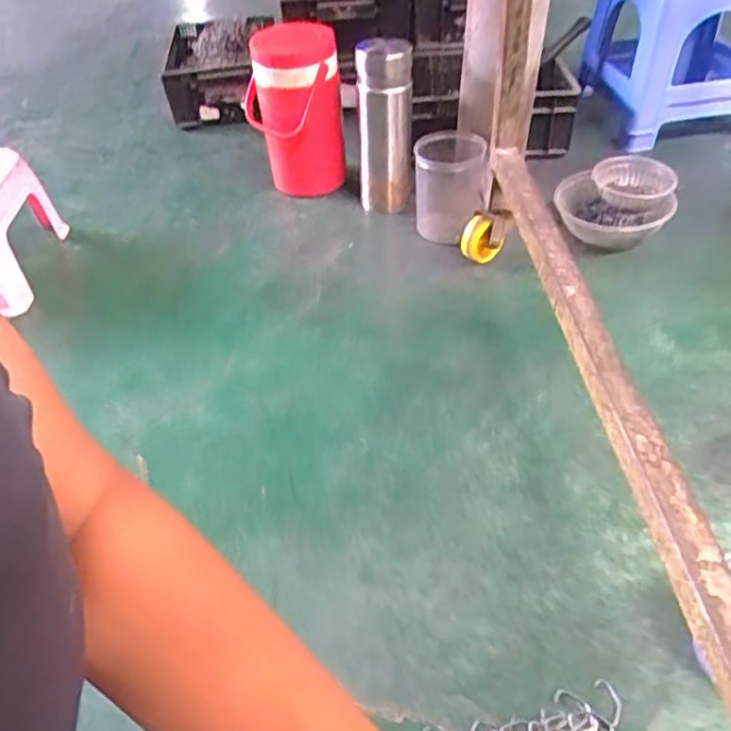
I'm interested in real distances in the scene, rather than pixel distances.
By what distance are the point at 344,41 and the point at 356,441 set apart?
0.753 meters

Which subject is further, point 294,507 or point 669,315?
point 669,315

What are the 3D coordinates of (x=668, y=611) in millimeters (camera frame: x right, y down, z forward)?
(266, 216, 600)

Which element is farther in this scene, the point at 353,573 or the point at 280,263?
the point at 280,263

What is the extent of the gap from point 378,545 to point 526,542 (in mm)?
145

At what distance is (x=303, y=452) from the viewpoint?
2.528 feet

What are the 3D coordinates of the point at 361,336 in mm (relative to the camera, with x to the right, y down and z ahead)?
(-6, -37, 889)

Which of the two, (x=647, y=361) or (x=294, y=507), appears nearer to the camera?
(x=294, y=507)

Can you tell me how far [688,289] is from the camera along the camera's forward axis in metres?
0.928

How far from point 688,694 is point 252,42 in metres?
1.002

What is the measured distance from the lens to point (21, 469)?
0.161 m

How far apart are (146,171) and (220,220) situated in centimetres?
27.9

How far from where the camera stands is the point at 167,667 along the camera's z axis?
0.961 feet

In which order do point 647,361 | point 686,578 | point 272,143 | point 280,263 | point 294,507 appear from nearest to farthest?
1. point 686,578
2. point 294,507
3. point 647,361
4. point 280,263
5. point 272,143

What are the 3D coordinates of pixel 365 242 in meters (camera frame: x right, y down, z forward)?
(-0.001, -0.191, 1.057)

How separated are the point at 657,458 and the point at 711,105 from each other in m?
0.961

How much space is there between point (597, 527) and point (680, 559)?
0.216m

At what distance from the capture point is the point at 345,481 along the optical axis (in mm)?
733

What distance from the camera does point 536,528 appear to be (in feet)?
2.223

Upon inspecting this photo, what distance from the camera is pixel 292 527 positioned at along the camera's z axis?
0.695 meters

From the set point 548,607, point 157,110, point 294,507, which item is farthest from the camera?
point 157,110

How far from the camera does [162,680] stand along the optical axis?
0.960 feet

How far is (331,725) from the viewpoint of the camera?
0.276m
